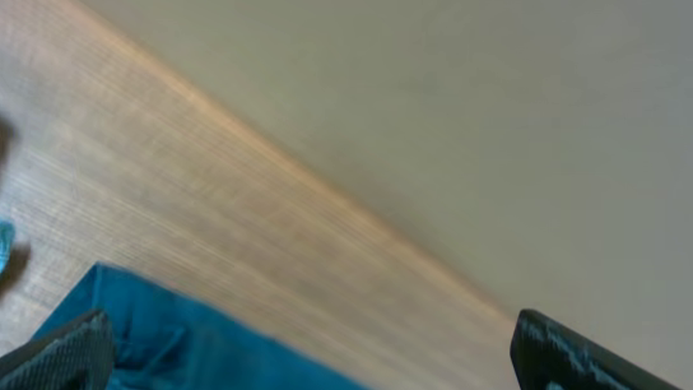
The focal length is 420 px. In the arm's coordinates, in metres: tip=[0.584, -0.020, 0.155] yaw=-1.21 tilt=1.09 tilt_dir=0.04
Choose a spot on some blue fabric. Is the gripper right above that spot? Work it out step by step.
Blue fabric: pixel (198, 363)
Spot straight below the gripper: (150, 386)
Offset right in the picture ≈ 0.023 m
Offset up in the picture ≈ 0.013 m
Picture right, in the arm's axes = (cos(yaw), sin(yaw)) = (cos(-1.21), sin(-1.21)) = (0.353, -0.936)
Picture up, in the arm's axes = (-sin(yaw), cos(yaw)) = (0.936, 0.353)
Move = offset right * picture right + offset up * picture up = 0.023 * (0.353, -0.936) + 0.013 * (0.936, 0.353) = (0.020, -0.017) m
New position = tip + move = (0.584, -0.020) + (0.020, -0.017) = (0.604, -0.037) m
Distance to move = sqrt(0.020^2 + (-0.017)^2) = 0.026 m
Lined up (within 0.02 m)? 0.026 >= 0.02, so no
